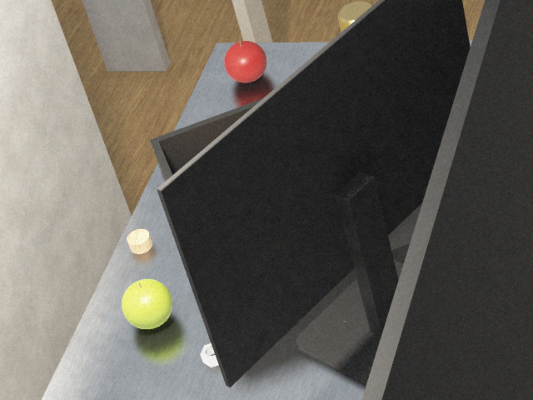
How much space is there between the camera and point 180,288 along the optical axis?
2.50 meters

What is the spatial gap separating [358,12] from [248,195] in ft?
2.69

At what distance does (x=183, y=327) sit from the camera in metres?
2.43

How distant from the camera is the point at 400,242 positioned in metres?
2.45

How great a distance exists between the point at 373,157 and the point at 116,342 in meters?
0.53

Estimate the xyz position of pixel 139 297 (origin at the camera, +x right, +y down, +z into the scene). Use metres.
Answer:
(-0.194, 0.148, 2.399)

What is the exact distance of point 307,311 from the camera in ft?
7.20

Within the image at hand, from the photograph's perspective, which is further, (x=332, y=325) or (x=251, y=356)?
(x=332, y=325)

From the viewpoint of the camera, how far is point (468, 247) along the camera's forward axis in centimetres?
187.8

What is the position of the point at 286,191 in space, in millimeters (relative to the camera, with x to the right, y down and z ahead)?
(27, -12, 2072)

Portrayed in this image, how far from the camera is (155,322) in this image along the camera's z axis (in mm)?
2407

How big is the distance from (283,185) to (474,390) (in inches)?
14.52

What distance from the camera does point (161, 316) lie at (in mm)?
2407

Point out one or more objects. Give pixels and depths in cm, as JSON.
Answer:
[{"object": "monitor", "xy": [320, 190], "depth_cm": 212.4}]

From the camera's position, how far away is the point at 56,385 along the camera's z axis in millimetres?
2396

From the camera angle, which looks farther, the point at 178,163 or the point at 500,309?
the point at 178,163

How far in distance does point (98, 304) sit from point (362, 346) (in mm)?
462
